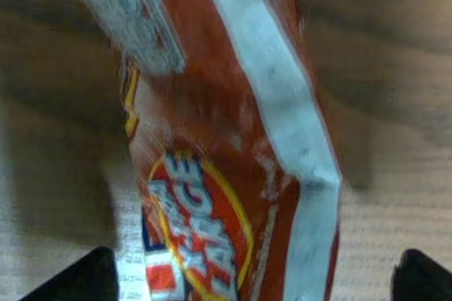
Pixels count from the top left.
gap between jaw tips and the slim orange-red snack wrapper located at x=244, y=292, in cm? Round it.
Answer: 1
